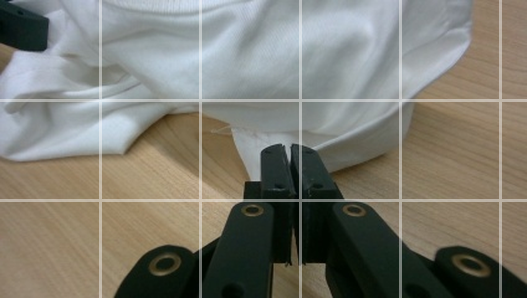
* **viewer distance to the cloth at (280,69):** 10.2 cm
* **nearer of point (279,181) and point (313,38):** point (279,181)
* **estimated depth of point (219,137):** 15.1 cm
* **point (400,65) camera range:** 8.5 cm
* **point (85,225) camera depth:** 13.4 cm
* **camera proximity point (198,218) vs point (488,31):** point (198,218)
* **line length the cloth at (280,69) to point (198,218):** 7.8 cm
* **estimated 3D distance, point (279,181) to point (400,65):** 5.3 cm
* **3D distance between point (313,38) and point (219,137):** 7.6 cm
